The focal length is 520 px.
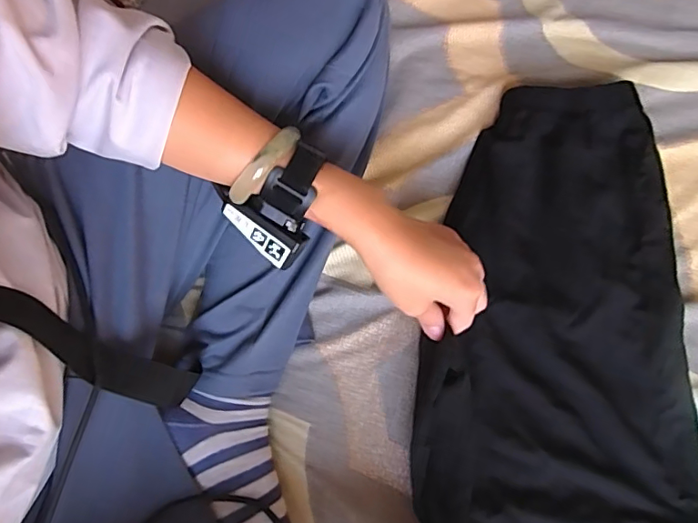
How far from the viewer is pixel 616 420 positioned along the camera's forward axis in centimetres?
47.7

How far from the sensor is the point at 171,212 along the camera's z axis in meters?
0.409

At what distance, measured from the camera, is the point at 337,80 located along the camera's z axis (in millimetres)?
408

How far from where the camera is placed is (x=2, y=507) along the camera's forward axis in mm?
314

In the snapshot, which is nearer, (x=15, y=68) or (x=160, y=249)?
(x=15, y=68)

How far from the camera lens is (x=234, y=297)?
17.53 inches

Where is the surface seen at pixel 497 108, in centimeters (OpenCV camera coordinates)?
(14.7, -15.4, 54.3)

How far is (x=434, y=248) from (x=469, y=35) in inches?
11.51

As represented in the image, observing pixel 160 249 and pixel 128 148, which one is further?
pixel 160 249

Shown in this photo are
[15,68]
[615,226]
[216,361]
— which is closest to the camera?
[15,68]

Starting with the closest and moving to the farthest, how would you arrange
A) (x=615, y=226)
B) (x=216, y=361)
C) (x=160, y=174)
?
(x=160, y=174) → (x=216, y=361) → (x=615, y=226)

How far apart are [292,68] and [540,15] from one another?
0.314 metres

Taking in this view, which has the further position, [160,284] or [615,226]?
[615,226]

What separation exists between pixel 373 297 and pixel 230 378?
14.9 centimetres

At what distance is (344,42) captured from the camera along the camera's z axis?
42.3cm

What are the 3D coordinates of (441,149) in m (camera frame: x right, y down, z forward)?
(0.090, -0.111, 0.529)

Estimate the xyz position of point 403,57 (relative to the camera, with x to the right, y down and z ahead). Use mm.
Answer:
(55, -213, 553)

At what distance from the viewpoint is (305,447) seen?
0.469 meters

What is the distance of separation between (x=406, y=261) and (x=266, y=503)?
0.232 m

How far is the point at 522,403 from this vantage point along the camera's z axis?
0.472 metres

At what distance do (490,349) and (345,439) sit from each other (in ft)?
0.497

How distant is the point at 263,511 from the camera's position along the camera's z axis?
418 millimetres

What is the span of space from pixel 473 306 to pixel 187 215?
0.238 m
